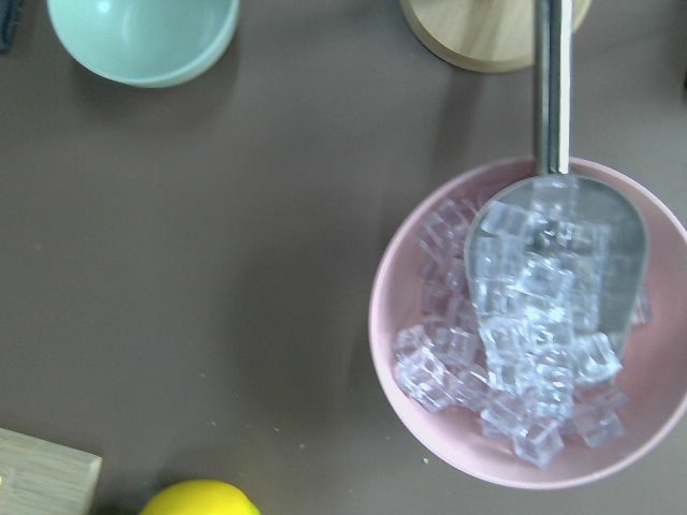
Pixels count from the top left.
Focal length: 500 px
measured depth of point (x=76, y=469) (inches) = 15.5
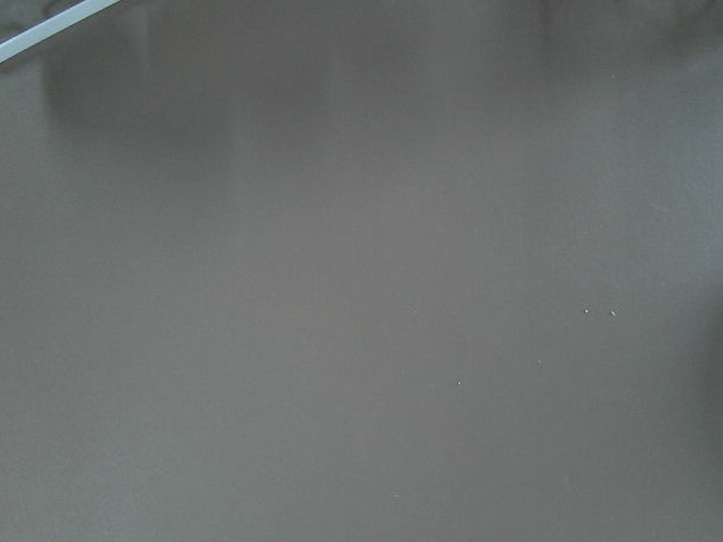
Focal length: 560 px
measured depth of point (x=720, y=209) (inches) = 14.3
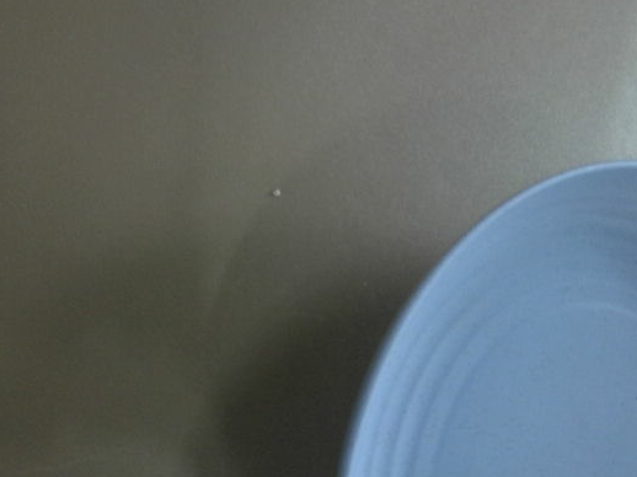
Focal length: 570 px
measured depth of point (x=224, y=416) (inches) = 7.3
